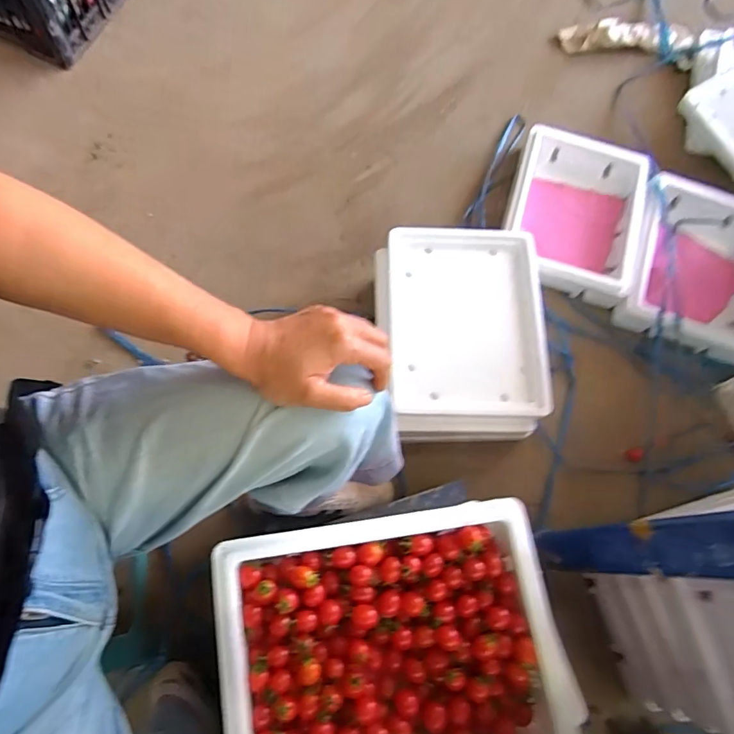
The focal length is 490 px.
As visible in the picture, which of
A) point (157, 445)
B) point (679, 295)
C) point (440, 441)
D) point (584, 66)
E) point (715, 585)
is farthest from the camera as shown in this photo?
point (584, 66)

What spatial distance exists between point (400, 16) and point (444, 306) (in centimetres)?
82.8

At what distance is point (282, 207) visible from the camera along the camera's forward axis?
1.047 m

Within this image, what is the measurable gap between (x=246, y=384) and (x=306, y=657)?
0.288 m

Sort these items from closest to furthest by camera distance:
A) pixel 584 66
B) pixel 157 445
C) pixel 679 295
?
pixel 157 445 → pixel 679 295 → pixel 584 66

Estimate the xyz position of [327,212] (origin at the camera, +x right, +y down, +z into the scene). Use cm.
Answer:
(-8.7, -31.4, 104.4)

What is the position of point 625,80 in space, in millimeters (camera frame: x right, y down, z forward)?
(589, -649, 1220)

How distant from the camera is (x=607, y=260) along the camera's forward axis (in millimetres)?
1046

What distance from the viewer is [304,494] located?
47.8cm

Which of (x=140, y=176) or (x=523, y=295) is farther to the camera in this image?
(x=140, y=176)

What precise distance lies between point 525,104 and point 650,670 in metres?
1.129

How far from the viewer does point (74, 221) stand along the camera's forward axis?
0.354 metres

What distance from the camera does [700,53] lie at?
124.6cm

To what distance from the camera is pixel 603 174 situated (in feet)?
3.583

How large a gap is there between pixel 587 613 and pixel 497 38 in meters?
1.275

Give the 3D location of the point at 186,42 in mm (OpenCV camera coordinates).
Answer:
(-419, -736, 1172)

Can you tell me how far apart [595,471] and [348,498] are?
1.498 feet

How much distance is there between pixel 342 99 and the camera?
1.128 meters

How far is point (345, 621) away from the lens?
0.496 meters

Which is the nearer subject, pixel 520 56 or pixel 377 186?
pixel 377 186

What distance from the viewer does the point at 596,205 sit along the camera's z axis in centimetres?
108.3

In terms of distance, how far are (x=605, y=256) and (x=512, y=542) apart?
737 mm

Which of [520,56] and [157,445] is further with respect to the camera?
[520,56]
